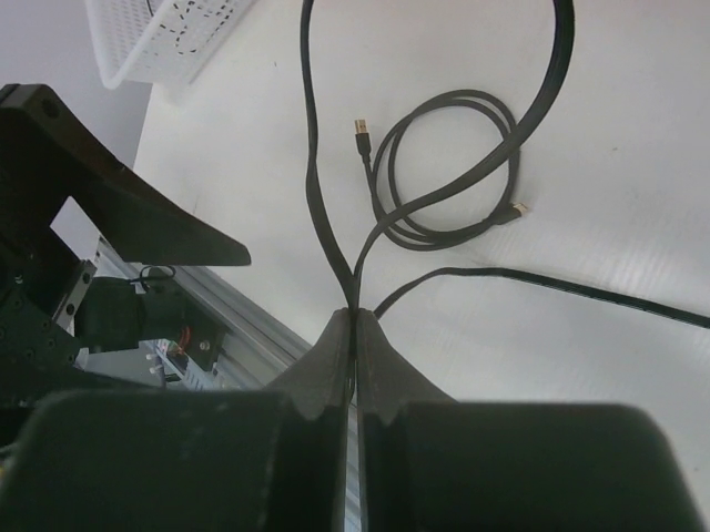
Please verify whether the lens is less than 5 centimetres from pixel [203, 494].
Yes.

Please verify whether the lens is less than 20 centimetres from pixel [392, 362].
Yes.

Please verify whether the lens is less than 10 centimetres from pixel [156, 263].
No.

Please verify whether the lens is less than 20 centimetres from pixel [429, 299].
No.

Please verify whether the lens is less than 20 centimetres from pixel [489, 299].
No.

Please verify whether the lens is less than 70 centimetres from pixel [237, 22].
Yes.

